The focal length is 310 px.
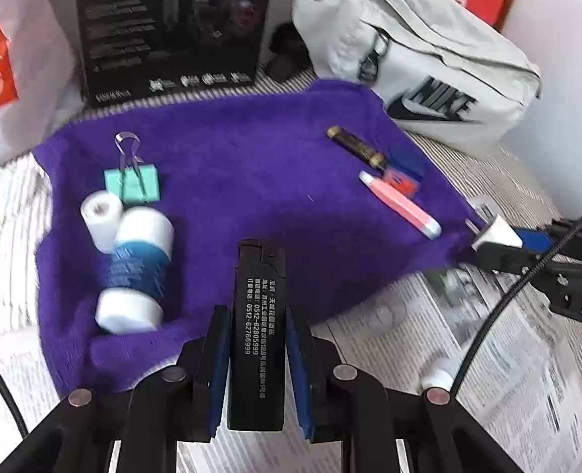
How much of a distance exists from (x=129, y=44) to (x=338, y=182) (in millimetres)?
259

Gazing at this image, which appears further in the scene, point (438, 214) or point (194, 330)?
point (438, 214)

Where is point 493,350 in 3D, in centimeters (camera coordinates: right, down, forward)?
(18.0, 9.8, 21.4)

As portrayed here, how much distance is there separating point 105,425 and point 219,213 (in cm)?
18.5

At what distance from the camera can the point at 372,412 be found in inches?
2.53

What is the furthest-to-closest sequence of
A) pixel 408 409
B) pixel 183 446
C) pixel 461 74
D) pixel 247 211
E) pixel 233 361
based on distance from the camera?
pixel 461 74
pixel 247 211
pixel 183 446
pixel 233 361
pixel 408 409

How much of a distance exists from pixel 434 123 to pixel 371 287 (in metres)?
0.260

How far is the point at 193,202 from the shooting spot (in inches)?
9.07

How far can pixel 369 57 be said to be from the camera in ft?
0.955

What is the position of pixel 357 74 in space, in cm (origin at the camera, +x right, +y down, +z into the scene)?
(8.0, -18.2, 31.2)

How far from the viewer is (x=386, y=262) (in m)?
0.237

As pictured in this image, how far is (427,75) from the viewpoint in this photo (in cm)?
30.4

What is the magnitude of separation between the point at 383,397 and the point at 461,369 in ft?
0.585

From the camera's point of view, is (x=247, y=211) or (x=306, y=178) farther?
(x=306, y=178)

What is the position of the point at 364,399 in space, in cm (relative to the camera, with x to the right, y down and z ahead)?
(2.0, 4.1, 6.9)

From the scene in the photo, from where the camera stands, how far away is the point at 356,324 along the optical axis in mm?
207

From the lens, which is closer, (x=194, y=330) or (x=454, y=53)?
(x=194, y=330)

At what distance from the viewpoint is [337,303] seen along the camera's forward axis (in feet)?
0.676

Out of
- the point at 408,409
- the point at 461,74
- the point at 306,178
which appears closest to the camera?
the point at 408,409

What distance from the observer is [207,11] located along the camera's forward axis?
0.831ft

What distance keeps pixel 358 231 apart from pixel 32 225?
0.898 ft

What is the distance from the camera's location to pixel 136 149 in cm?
24.3

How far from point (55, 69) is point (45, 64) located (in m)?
0.019
